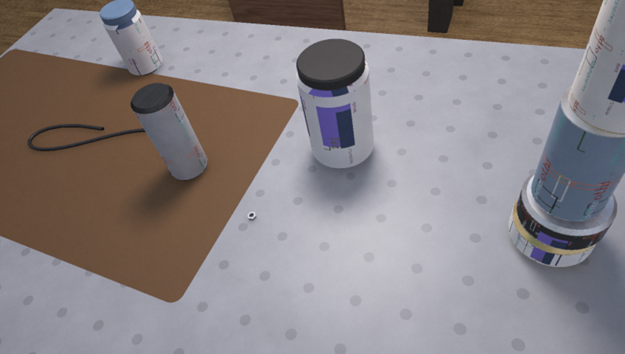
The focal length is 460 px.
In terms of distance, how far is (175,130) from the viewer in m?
0.568

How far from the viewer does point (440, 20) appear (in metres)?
2.010

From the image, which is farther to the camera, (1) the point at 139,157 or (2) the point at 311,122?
(1) the point at 139,157

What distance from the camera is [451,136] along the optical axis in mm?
616

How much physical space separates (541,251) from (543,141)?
0.180 metres

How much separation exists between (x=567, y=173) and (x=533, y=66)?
34.2 cm

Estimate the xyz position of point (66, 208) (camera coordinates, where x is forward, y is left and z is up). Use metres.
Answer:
(0.640, 0.339, -0.043)

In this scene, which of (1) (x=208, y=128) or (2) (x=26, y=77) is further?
(2) (x=26, y=77)

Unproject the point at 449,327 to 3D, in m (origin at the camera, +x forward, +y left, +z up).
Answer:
(0.462, -0.136, -0.149)

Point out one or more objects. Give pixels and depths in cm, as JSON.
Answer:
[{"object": "jar", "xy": [131, 37], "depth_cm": 74.6}, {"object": "can", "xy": [577, 167], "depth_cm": 38.1}]

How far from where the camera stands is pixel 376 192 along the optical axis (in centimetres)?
57.8

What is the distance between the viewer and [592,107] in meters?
0.335

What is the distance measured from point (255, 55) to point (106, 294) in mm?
452

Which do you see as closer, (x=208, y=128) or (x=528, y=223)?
(x=528, y=223)

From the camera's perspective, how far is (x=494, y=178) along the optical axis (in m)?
0.565

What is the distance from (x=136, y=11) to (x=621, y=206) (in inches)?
28.73

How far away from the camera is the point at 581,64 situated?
1.106 feet

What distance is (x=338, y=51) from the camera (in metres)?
0.524
